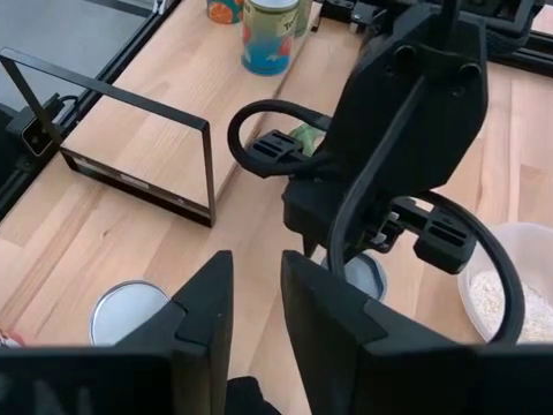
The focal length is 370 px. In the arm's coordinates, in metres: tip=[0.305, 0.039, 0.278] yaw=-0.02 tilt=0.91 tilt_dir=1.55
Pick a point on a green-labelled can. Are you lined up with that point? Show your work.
Green-labelled can: pixel (260, 45)
Spot straight below the gripper: (235, 381)
Gap right in the image ≈ 0.034 m
Gap up in the image ≈ 0.371 m
Image right, in the arm's axes = (cos(yaw), sin(yaw)) = (cos(-0.02), sin(-0.02)) = (1.000, -0.020)
Image up, in the arm's axes = (-sin(yaw), cos(yaw)) = (0.020, 1.000)
Move = gap right × image right + gap up × image up = 0.034 × (1.000, -0.020) + 0.371 × (0.020, 1.000) = (0.041, 0.370) m
Target = tip + move = (0.305, 0.039) + (0.041, 0.370) = (0.346, 0.409) m
Distance to move = √(0.041² + 0.370²) = 0.372 m
Lined up (within 0.02 m)? 0.372 ≥ 0.02, so no
